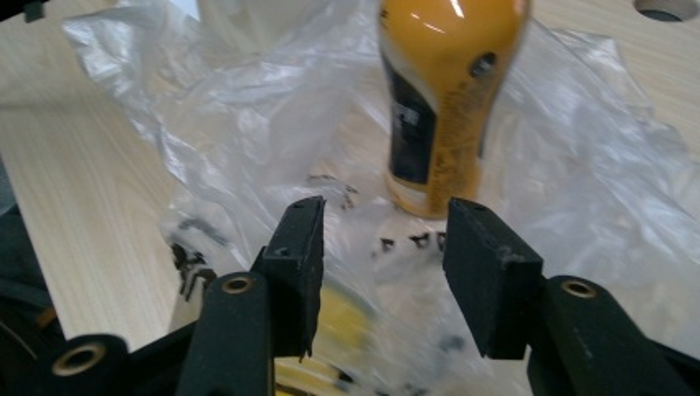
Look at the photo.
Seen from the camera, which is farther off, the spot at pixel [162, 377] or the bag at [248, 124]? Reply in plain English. Out of the spot at pixel [162, 377] and the bag at [248, 124], the one further from the camera is the bag at [248, 124].
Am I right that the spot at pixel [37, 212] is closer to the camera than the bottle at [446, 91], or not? Nope.
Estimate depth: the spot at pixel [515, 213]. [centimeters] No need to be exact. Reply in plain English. Measured from the camera, the spot at pixel [515, 213] is 20cm away.
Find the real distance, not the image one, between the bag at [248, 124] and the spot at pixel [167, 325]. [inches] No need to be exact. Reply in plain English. A straight line from the bag at [248, 124] to the spot at pixel [167, 325] would be 5in long.
